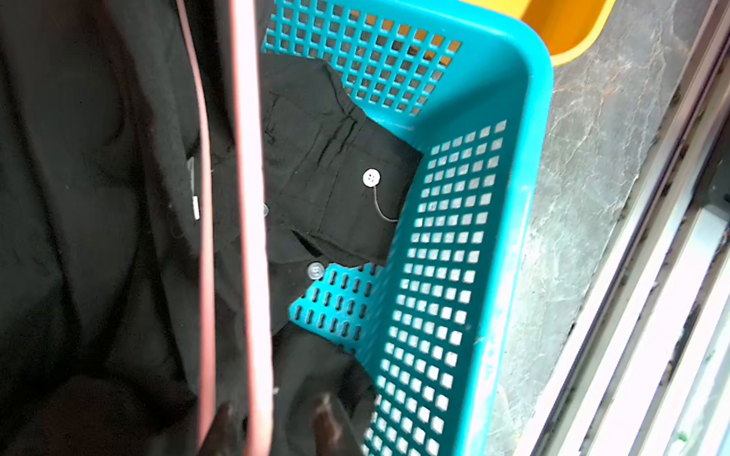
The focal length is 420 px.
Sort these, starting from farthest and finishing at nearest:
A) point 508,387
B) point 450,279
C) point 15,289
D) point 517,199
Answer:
point 508,387 > point 450,279 > point 517,199 > point 15,289

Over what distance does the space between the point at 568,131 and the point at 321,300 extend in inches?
9.22

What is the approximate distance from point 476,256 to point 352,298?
105 mm

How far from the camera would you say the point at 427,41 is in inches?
10.35

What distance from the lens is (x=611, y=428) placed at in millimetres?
357

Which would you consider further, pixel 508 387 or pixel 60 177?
pixel 508 387

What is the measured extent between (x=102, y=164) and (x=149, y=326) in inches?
2.80

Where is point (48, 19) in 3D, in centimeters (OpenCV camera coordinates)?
(-14.0, -8.6, 15.6)

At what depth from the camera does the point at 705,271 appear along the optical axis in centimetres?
38.2

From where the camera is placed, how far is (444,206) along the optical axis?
0.295 meters

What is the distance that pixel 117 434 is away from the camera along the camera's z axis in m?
0.158

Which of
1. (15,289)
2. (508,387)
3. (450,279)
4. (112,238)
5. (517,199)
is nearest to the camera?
(15,289)

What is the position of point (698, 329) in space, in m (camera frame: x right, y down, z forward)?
(0.235, 0.066, 0.374)

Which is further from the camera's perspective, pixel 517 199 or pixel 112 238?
pixel 517 199

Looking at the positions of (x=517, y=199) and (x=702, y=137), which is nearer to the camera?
(x=517, y=199)

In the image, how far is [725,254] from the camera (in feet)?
1.267

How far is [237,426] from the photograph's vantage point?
0.085 meters

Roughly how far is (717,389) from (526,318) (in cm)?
13.6

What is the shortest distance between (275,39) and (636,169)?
0.297 m

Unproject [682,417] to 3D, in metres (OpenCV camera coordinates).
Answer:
(0.215, 0.121, 0.364)

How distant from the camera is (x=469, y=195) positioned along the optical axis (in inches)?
10.77

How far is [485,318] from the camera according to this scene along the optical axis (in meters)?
0.234
